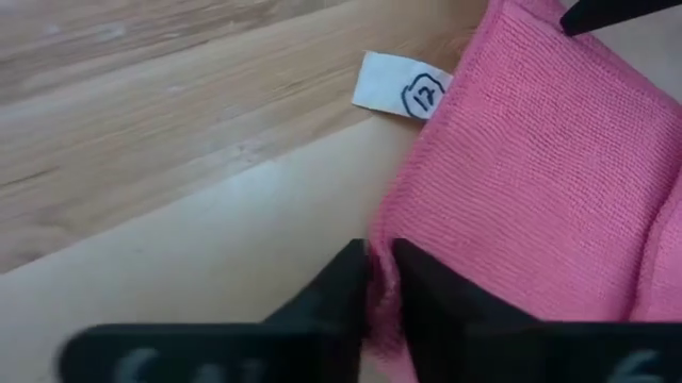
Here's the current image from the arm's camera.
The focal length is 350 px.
The spot at [20, 82] lies at roughly nine centimetres from the camera.
The picture puts the spot at [393, 151] at a depth of eleven centimetres.
Between the spot at [279, 78] and the spot at [647, 277], the distance is fourteen centimetres.
Looking through the camera, the spot at [647, 277] is about twelve centimetres away.
The spot at [378, 316] lies at roughly nine centimetres from the camera.
The estimated depth of the spot at [360, 221] from the camera is ten centimetres.
The range from the camera to the spot at [43, 318] is eight centimetres.
